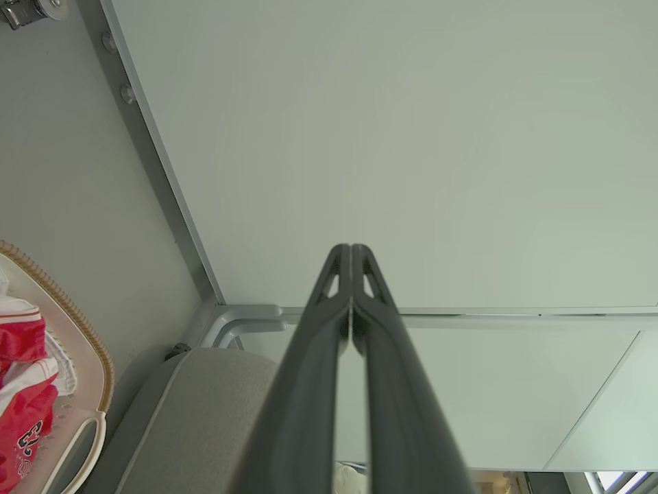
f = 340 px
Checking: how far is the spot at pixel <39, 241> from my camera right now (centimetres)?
51.0 cm

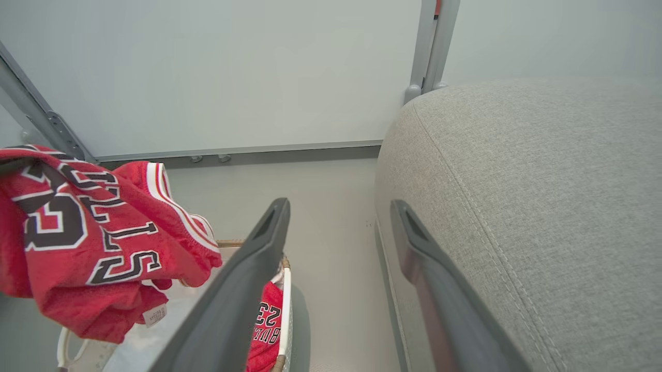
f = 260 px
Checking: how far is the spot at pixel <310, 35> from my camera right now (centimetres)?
55.8 cm

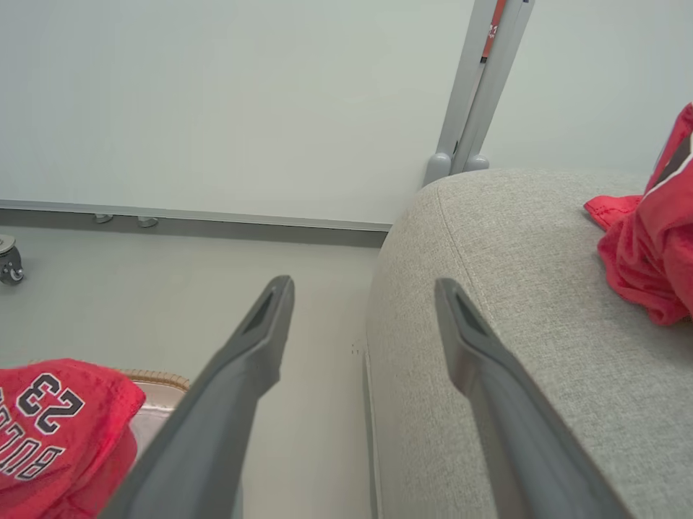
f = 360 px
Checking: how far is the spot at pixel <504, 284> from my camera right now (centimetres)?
23.8 cm

